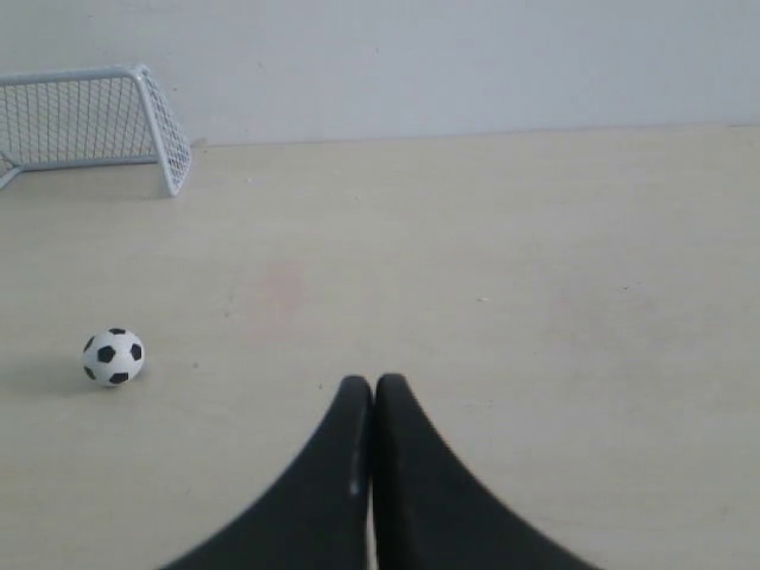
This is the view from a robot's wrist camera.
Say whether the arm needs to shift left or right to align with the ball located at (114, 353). left
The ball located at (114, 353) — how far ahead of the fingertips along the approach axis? approx. 21.4 centimeters
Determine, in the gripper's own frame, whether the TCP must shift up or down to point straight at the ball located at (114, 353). down
